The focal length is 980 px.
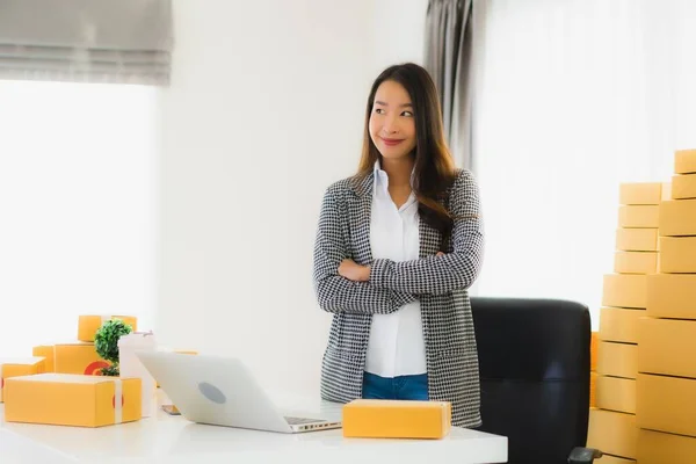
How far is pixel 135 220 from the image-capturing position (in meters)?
4.43

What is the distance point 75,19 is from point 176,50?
1.50ft

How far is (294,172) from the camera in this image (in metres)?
4.55

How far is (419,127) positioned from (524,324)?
57 centimetres

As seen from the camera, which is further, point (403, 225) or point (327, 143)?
point (327, 143)

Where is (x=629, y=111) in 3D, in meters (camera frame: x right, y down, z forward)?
(0.92, -0.39, 3.23)

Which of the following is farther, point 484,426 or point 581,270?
point 581,270

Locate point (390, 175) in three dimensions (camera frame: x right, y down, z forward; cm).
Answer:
(11, -14, 246)

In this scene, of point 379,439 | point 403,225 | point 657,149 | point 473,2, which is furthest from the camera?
point 473,2

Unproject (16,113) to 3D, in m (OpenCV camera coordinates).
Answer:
(-1.46, -0.52, 4.34)

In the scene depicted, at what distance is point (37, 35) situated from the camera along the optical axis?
14.1 ft

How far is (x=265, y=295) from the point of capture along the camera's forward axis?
453 centimetres

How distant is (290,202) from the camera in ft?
14.9

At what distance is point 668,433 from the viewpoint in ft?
8.29

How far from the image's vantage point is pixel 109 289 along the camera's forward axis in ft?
14.4

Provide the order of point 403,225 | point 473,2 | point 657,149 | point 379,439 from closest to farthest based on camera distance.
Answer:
point 379,439
point 403,225
point 657,149
point 473,2

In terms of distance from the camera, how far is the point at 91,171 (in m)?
4.39

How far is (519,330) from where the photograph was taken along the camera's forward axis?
2.50 metres

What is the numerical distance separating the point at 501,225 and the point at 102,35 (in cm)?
196

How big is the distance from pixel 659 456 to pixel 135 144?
2764mm

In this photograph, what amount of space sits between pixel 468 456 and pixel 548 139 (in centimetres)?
233

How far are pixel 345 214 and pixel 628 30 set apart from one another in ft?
4.58

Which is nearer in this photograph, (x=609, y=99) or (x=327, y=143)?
(x=609, y=99)
